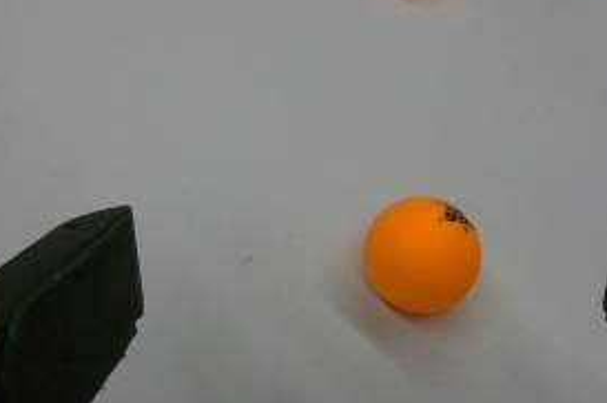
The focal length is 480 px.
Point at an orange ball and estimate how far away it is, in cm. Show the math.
Location: (422, 238)
Edge pixels: (364, 255), (479, 255)
Size in the image = 479 - 364 = 115 px
Physical size ≈ 3.7 cm
Depth = focal length × physical size / size in the image = 480 × 3.7 / 115 = 15.4 cm
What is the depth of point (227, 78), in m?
0.239
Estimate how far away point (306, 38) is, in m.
0.270
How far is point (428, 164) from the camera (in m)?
0.221
